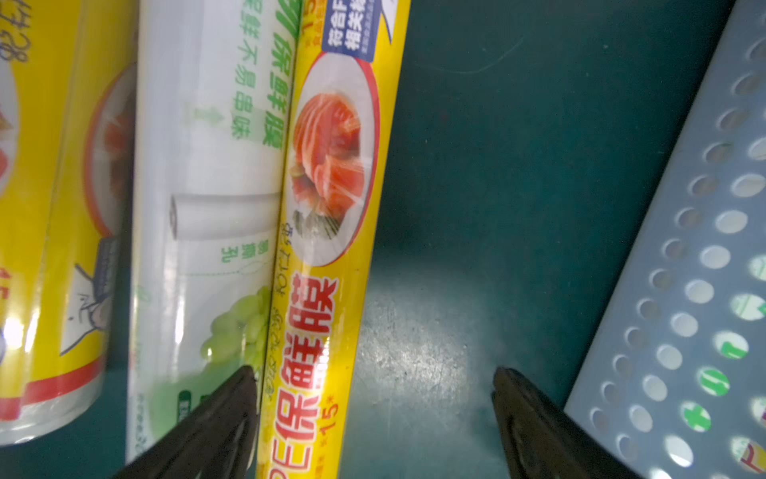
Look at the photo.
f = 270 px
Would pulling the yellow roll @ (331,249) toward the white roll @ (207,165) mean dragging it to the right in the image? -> no
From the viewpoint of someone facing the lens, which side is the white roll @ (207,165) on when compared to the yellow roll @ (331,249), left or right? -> right
